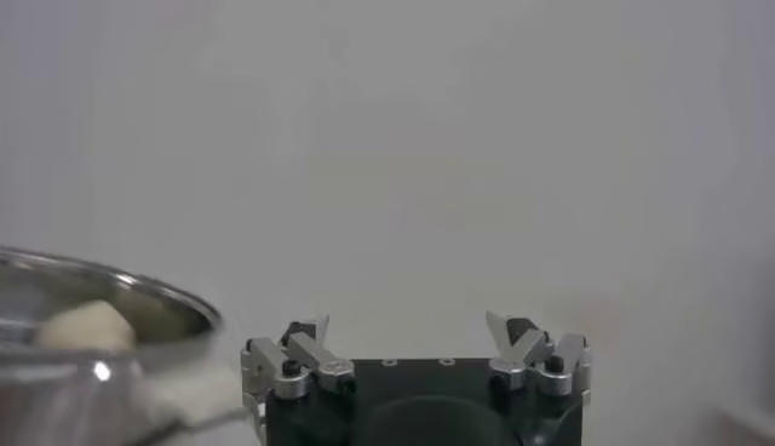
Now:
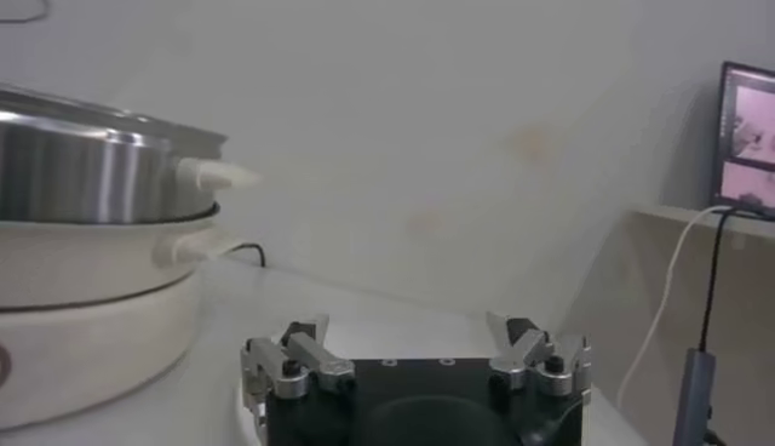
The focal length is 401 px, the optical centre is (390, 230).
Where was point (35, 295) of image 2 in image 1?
out of view
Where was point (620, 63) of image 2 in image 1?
[704, 232]
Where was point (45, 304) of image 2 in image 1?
out of view
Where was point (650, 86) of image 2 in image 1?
[747, 259]
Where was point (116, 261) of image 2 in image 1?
out of view
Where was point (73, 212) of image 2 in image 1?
out of view
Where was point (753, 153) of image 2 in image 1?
out of view
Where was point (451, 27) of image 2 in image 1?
[502, 187]
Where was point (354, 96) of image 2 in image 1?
[396, 253]
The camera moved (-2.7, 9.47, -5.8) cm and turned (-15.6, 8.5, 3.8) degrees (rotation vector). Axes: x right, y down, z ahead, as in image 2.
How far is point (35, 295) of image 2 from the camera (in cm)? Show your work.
In image 1: out of view, so can't triangulate
Depth by eye ~ 24.6 cm
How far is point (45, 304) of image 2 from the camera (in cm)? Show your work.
In image 1: out of view, so can't triangulate
Depth by eye ~ 25.2 cm
